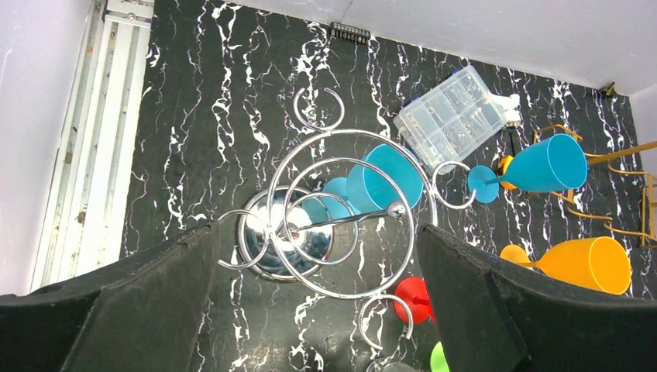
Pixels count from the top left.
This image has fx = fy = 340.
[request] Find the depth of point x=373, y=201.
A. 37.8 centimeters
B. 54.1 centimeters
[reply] A
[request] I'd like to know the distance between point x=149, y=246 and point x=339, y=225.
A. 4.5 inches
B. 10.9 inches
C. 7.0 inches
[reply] B
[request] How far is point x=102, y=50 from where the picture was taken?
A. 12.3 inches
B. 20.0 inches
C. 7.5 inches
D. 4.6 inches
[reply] B
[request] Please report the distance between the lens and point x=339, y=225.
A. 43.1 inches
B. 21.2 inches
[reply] B
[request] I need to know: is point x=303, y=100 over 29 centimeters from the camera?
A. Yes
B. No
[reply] A
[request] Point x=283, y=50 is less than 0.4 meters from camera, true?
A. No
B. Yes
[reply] A
